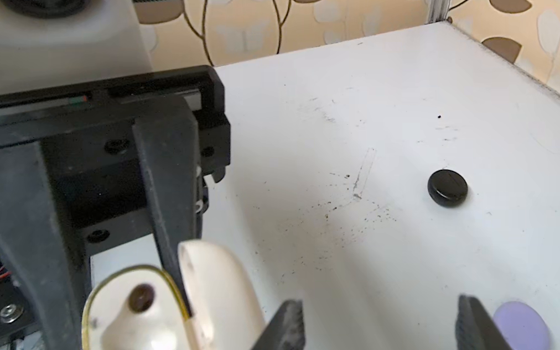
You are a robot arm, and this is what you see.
Q: Pick the farther one: the point at (x=113, y=156) or the point at (x=126, y=335).
A: point at (x=113, y=156)
Q: camera distance: the point at (x=129, y=154) less than the point at (x=24, y=234)? Yes or no?
A: no
Q: The point at (x=331, y=286) is less than 73 cm from camera, true? Yes or no?
A: yes
Q: Depth to the point at (x=436, y=300), please. Report lengths in centimeters. No need to be exact. Just the number.
A: 36
Q: I'd like the distance from the camera to the point at (x=435, y=82). Report lengths in centimeters. No need to be exact. Just the number.
A: 60
Q: If I drew a straight line from the point at (x=129, y=154) to the point at (x=436, y=300), how long would it be? Report lengths in centimeters. No need to be exact. Just the number.
A: 31
